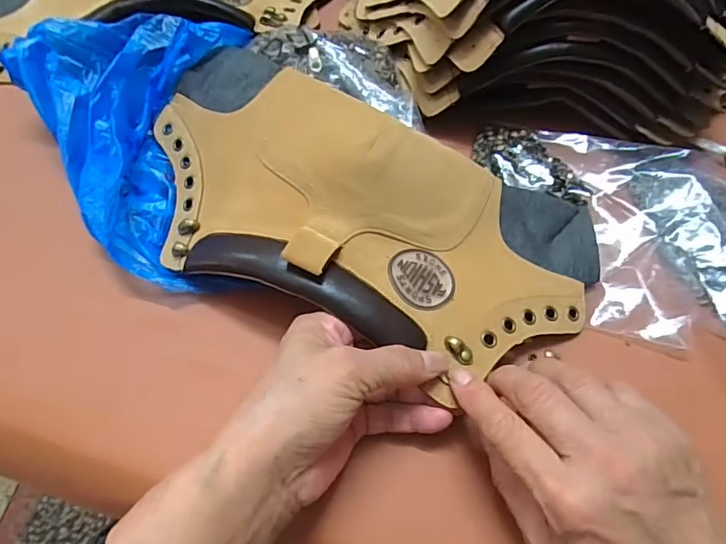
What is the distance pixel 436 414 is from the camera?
25.7cm

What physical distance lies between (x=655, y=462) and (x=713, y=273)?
0.156m

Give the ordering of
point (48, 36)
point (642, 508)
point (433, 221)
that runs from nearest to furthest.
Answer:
point (642, 508) < point (433, 221) < point (48, 36)

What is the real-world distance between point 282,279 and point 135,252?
0.116 meters

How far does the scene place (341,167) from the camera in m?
0.275

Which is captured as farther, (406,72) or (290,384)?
(406,72)

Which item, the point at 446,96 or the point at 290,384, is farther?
the point at 446,96

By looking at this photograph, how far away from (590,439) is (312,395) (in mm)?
118

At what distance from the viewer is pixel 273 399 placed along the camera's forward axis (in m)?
0.211

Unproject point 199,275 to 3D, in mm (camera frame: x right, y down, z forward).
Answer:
(-101, 2, 303)

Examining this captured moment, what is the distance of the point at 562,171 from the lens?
1.113 feet

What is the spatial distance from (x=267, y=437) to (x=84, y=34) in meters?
0.302

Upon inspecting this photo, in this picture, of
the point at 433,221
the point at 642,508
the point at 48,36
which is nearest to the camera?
the point at 642,508

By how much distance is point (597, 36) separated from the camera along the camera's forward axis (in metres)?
0.310

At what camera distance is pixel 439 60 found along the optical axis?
0.328 meters

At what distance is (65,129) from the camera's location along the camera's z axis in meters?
0.320

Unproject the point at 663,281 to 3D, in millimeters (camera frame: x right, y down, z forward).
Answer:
(189, 6, 301)

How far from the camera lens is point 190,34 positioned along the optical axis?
32.7cm

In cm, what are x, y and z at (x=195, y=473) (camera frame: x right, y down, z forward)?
(-6.8, 8.2, 20.0)

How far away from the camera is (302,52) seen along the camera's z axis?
0.334m

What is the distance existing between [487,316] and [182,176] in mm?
219

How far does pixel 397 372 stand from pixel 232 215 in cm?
14.0
